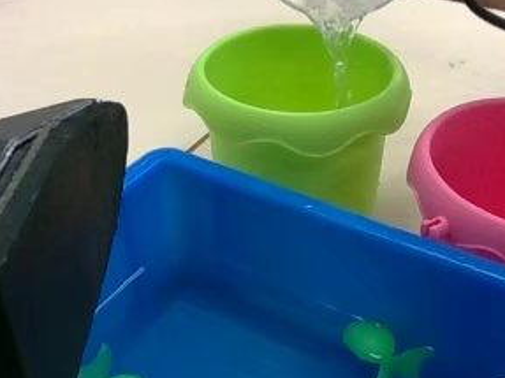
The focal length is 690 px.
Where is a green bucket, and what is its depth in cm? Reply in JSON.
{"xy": [261, 88], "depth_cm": 39.5}
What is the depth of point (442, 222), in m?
0.28
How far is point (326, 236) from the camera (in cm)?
29.0
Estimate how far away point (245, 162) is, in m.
0.33
